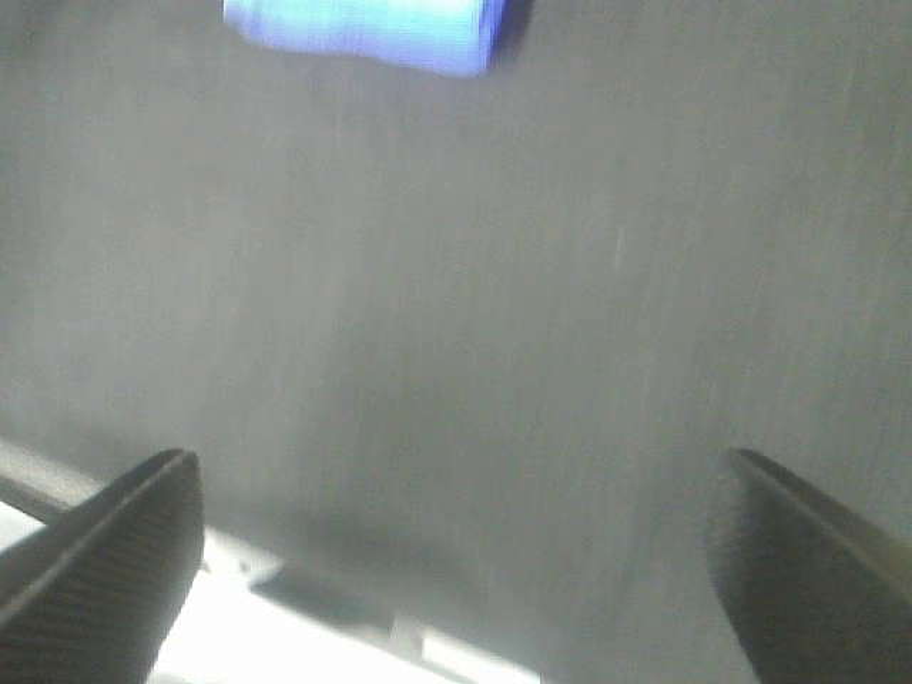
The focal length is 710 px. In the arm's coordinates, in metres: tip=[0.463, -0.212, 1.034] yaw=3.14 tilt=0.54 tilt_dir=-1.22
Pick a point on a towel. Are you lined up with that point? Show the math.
Towel: pixel (364, 29)
Where the gripper would land: (548, 443)
Gap right in the picture ≈ -0.108 m
Gap up in the picture ≈ 0.251 m
Picture right, in the arm's axes = (cos(yaw), sin(yaw)) = (cos(3.14), sin(3.14)) = (-1.000, 0.002)
Picture up, in the arm's axes = (-sin(yaw), cos(yaw)) = (-0.002, -1.000)
Move = gap right * picture right + gap up * picture up = -0.108 * (-1.000, 0.002) + 0.251 * (-0.002, -1.000) = (0.107, -0.251) m
New position = tip + move = (0.463, -0.212) + (0.107, -0.251) = (0.570, -0.463) m
Distance to move = sqrt(0.107^2 + (-0.251)^2) = 0.273 m
Lined up (within 0.02 m)? 0.273 >= 0.02, so no
